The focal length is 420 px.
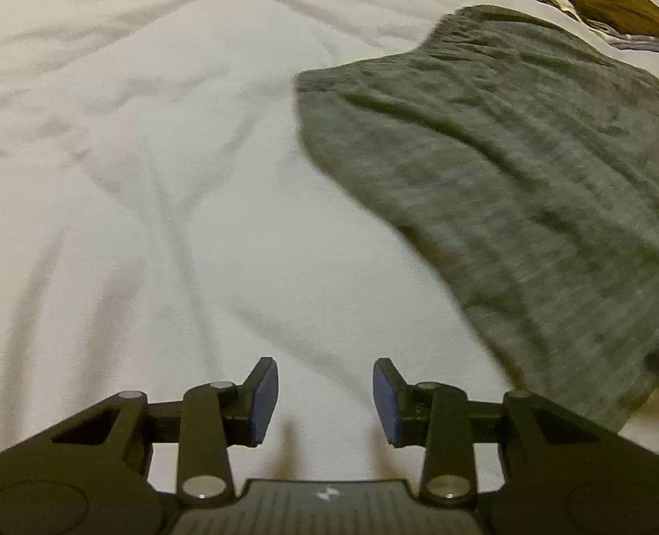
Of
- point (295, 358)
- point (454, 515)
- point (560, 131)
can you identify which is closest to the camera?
point (454, 515)

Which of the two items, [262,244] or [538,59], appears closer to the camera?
[262,244]

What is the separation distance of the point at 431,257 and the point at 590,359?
0.129 m

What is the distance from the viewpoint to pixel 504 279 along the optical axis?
0.251m

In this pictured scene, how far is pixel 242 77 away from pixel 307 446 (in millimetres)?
311

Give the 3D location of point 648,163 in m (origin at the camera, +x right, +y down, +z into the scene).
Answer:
(0.320, -0.106, 0.314)

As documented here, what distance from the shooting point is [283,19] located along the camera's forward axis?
0.400 meters

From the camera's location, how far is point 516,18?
400 mm

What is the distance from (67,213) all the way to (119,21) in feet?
0.912

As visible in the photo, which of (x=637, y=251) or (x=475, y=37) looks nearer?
(x=637, y=251)

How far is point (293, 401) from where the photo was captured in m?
0.225

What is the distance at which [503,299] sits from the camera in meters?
0.246

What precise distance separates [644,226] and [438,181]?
18.9 centimetres

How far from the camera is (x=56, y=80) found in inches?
12.66

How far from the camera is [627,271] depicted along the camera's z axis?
25.3cm

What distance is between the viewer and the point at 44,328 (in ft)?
0.722

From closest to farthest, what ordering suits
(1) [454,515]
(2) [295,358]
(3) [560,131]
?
(1) [454,515], (2) [295,358], (3) [560,131]

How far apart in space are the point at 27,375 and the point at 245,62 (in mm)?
325

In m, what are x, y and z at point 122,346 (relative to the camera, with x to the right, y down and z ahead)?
(-0.126, 0.047, 0.225)

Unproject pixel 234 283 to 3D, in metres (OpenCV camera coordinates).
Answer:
(-0.060, 0.010, 0.256)

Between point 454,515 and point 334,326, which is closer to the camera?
point 454,515

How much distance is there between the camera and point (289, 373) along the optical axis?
0.765ft

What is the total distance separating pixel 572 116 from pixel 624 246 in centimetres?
14.1
